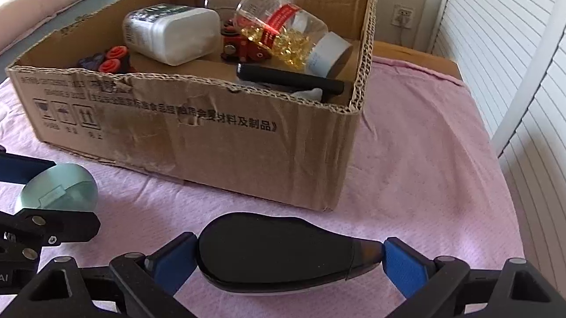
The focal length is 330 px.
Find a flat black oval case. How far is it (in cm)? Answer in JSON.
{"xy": [280, 253], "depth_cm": 12.7}
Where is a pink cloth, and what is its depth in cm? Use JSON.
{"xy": [412, 169], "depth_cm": 22.9}
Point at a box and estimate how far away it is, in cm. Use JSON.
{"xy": [258, 143], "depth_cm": 16.2}
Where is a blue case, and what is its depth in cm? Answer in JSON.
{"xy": [60, 189], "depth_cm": 15.5}
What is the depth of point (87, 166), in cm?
20.7
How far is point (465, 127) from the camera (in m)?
0.270
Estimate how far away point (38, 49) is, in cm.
19.3
